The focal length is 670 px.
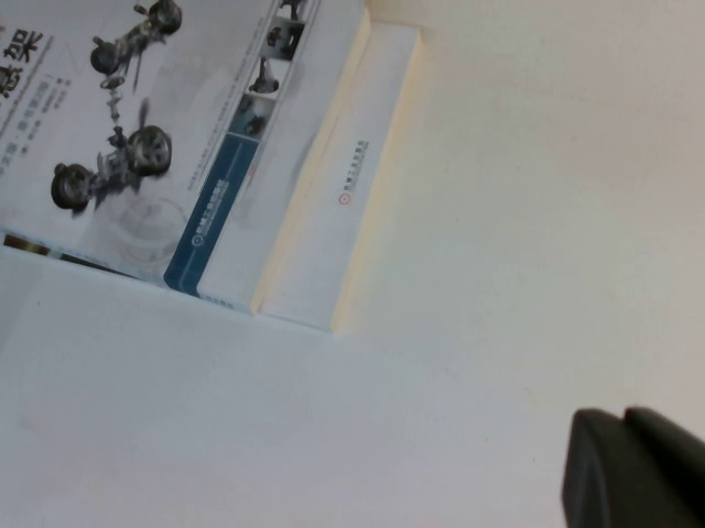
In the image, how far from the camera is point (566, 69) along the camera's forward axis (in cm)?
37.2

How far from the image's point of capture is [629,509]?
0.083 meters

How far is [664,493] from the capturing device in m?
0.087

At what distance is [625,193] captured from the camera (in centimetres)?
34.8

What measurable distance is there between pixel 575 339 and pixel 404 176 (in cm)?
12.3

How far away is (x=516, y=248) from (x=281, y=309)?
12.6 centimetres

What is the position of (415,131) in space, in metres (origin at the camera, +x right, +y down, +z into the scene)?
(0.037, -0.082, 0.372)

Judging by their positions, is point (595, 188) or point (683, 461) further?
point (595, 188)

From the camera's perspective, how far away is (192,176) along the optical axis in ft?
1.189

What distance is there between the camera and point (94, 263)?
14.27 inches

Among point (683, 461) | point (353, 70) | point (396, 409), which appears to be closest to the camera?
point (683, 461)

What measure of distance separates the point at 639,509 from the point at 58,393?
1.078 feet

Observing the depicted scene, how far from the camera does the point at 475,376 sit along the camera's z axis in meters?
0.330

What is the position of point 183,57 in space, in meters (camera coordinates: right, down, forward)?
(-0.095, -0.126, 0.384)

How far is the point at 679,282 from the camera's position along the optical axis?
1.089 ft

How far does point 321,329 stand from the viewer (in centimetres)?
34.5

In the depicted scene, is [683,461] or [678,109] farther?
[678,109]

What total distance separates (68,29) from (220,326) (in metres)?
0.210

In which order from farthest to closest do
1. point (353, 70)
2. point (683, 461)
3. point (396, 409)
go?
point (353, 70) > point (396, 409) > point (683, 461)

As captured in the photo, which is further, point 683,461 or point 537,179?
point 537,179

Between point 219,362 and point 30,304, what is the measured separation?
112 mm

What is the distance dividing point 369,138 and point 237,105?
0.249ft

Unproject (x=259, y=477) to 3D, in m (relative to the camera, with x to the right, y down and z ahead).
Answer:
(-0.044, 0.098, 0.328)
